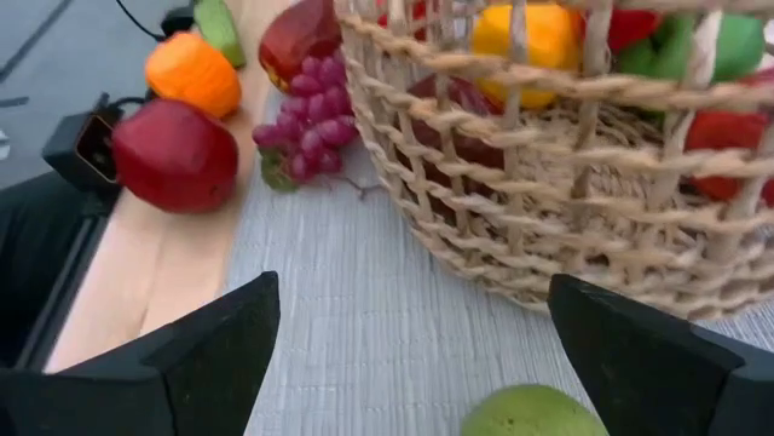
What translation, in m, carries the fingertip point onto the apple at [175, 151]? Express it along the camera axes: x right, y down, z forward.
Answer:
(-0.145, -0.063, 0.145)
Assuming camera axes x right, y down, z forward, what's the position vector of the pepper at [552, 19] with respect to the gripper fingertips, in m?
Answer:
(0.105, -0.156, 0.159)
